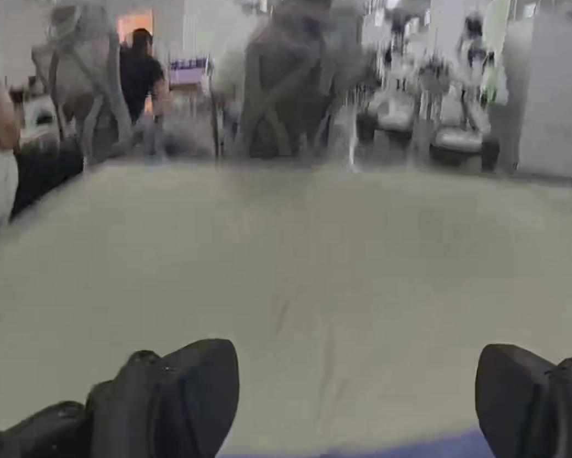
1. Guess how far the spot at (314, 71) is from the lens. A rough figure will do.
I'd say 0.98 m.
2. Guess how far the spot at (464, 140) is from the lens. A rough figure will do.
I'd say 2.58 m.
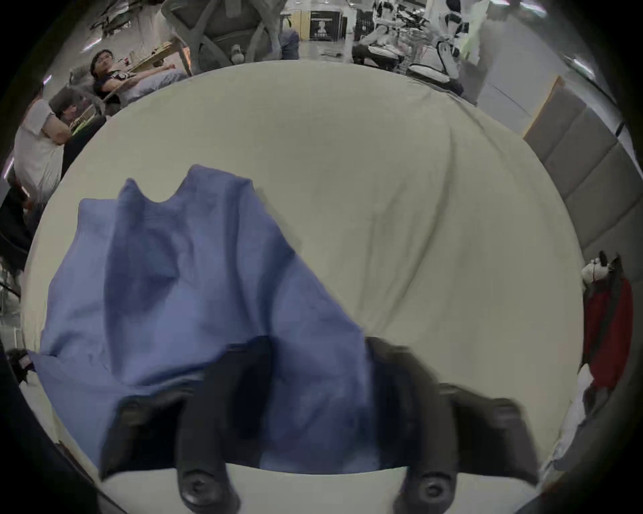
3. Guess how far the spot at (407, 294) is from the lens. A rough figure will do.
I'd say 0.12 m.
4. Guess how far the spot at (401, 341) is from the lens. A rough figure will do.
I'd say 0.10 m.
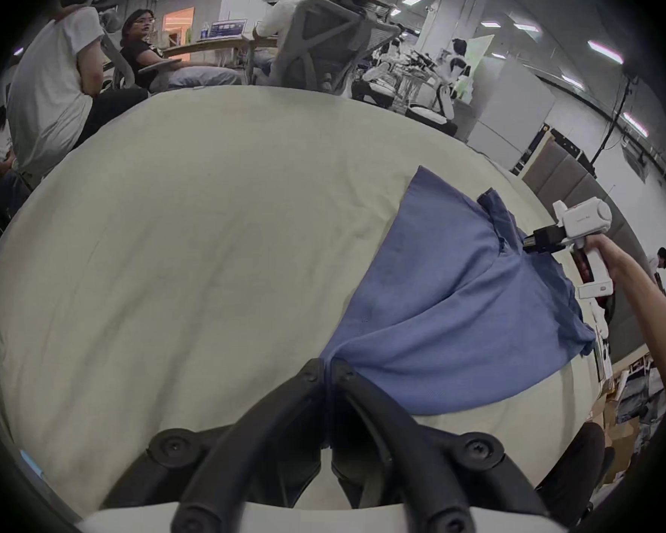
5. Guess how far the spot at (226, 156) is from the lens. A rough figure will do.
I'd say 0.28 m.
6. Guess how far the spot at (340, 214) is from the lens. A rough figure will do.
I'd say 0.25 m.
